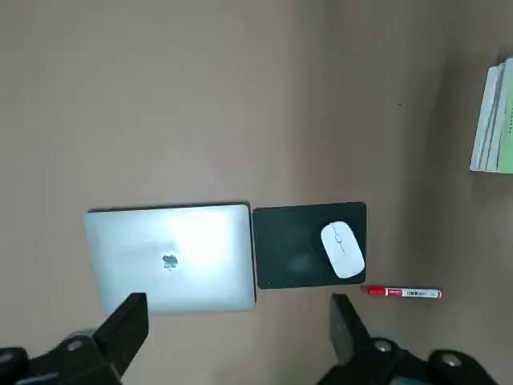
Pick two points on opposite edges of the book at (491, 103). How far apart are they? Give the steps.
Actual size ≈ 17.1 cm
Edge pixels: (491, 67), (491, 172)
Size in pixels = 172 − 67 = 105 px
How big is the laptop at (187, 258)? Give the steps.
Actual size ≈ 30.6 cm
Edge pixels: (92, 263), (251, 256)
Size in pixels = √((251 − 92)² + (263 − 256)²) = 159 px
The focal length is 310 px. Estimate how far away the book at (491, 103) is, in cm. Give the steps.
Depth = focal length × actual size / size in pixels = 310 × 17.1 / 105 = 50.5 cm
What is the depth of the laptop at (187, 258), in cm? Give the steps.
Depth = focal length × actual size / size in pixels = 310 × 30.6 / 159 = 59.7 cm
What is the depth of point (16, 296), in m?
0.617
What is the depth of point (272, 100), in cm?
53.0
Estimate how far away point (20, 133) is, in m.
0.547
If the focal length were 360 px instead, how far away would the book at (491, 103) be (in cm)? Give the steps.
Depth = focal length × actual size / size in pixels = 360 × 17.1 / 105 = 58.6 cm
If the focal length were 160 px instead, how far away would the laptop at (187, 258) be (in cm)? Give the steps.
Depth = focal length × actual size / size in pixels = 160 × 30.6 / 159 = 30.8 cm
